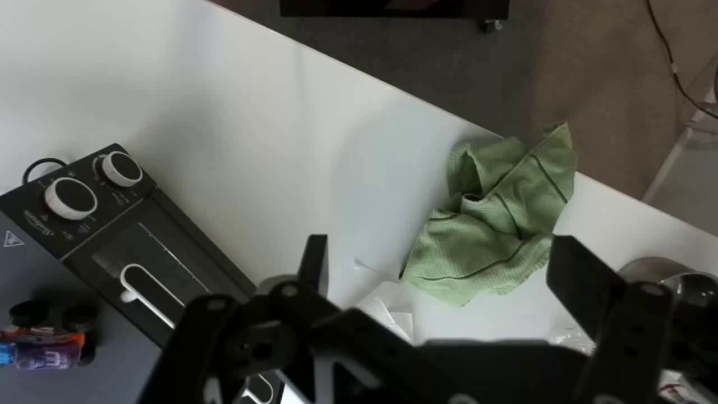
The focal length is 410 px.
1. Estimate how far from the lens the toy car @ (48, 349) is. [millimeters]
about 354 mm
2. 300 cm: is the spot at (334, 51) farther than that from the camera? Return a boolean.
false
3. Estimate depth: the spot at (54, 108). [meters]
about 0.526 m
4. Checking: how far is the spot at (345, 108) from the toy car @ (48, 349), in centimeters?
about 40.6 cm
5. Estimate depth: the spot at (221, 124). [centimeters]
about 54.7 cm
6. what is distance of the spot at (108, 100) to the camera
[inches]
about 20.8 in
